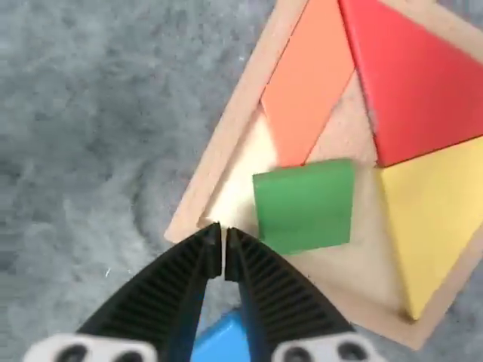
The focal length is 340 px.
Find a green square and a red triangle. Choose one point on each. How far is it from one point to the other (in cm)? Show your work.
Green square: pixel (303, 204), depth ≈ 13.5 cm
Red triangle: pixel (407, 75), depth ≈ 12.9 cm
Gap in the image plane ≈ 6.2 cm
Depth gap = 13.5 − 12.9 = 0.6 cm
Total distance = √(gap in the image plane² + depth gap²) = √(6.2² + 0.6²) = 6.2 cm
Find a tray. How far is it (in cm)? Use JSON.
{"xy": [230, 139], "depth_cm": 13.2}
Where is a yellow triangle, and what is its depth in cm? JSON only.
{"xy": [438, 227], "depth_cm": 14.1}
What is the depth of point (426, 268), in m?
0.144
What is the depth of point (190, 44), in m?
0.131
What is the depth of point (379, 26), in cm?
12.6
